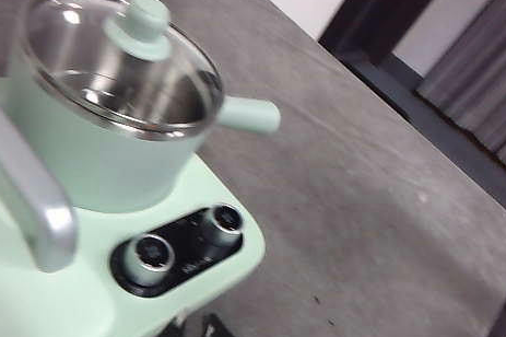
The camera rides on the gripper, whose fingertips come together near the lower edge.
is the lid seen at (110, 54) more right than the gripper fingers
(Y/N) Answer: N
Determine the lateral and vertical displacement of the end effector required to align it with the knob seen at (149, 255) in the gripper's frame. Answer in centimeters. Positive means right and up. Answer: [-3.4, -8.0]
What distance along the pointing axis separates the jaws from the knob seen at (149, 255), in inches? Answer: 8.4
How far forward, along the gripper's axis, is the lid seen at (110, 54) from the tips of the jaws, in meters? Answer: 0.268
